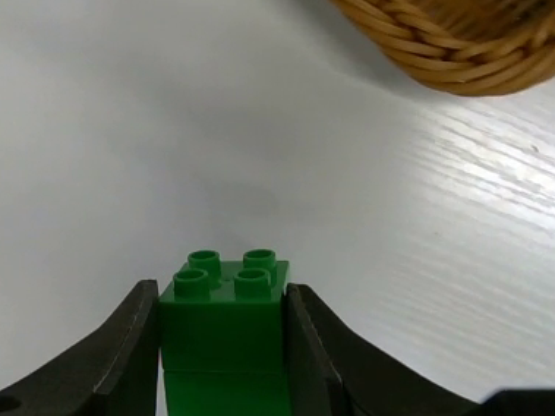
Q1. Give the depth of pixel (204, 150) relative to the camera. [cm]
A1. 24.9 centimetres or so.

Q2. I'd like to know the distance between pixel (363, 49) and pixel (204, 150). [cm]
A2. I'd say 7.8 centimetres.

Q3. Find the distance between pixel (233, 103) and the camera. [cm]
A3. The camera is 24.5 centimetres from pixel (233, 103).

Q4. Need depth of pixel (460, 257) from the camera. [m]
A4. It's about 0.236 metres away.

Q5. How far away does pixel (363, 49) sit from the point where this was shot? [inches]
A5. 9.2 inches, roughly.

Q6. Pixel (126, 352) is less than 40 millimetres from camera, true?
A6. No.

